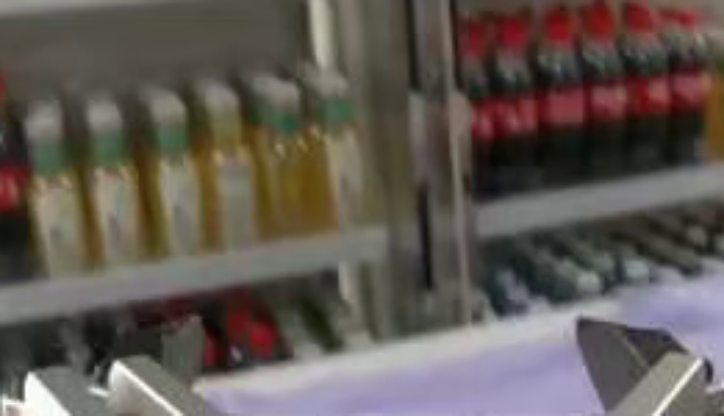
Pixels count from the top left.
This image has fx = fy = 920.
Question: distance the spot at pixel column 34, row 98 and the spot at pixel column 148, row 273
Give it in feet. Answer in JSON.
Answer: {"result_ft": 1.2}

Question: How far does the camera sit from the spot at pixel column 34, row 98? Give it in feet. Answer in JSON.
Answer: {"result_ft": 4.3}

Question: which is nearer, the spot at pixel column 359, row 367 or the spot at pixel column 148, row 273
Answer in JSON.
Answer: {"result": "spot at pixel column 359, row 367"}

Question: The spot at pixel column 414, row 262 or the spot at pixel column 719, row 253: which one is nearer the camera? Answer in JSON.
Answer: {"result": "spot at pixel column 414, row 262"}

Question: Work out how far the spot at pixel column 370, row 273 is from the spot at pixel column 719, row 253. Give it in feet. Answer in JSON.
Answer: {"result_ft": 1.9}

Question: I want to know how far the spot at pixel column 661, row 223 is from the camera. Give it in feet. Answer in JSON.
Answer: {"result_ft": 5.2}

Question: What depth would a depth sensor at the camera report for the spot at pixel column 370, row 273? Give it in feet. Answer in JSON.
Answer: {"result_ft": 4.4}

